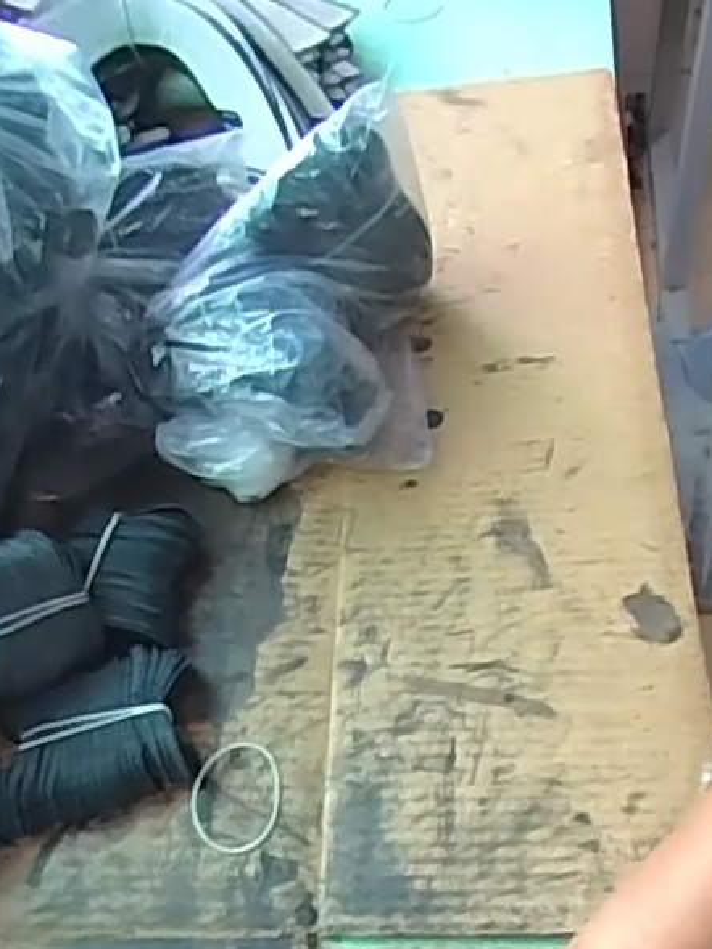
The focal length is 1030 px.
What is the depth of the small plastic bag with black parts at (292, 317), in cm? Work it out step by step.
Edges: (383, 82), (383, 462)
Physical span ≈ 22.9 cm
Apparent span = 462 - 82 = 380 px
Distance = focal length * physical span / apparent span = 1030 * 22.9 / 380 = 62.1 cm
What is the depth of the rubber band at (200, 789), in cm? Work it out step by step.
Edges: (235, 740), (235, 856)
Physical span ≈ 5.9 cm
Apparent span = 856 - 740 = 116 px
Distance = focal length * physical span / apparent span = 1030 * 5.9 / 116 = 52.4 cm
